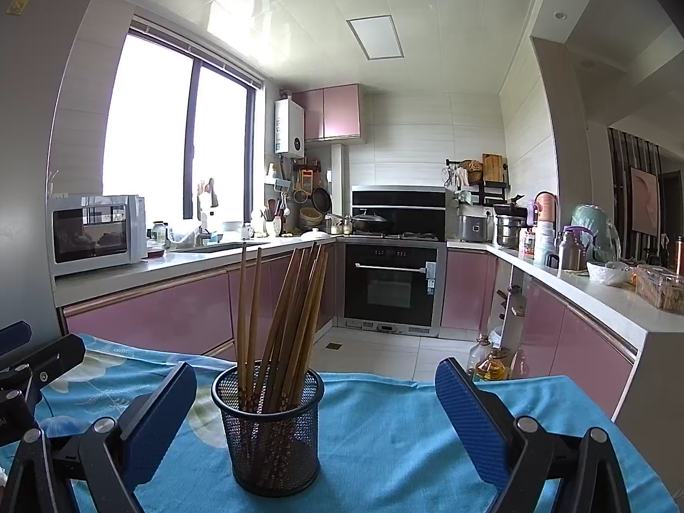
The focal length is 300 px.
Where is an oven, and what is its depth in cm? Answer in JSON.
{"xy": [392, 281], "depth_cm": 230.5}
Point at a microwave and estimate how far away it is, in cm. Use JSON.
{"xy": [96, 233], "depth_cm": 77.1}
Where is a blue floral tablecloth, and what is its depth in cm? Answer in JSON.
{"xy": [385, 469], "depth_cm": 23.1}
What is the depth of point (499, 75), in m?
1.66
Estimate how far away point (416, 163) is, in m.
2.54
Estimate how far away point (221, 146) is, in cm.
204.2
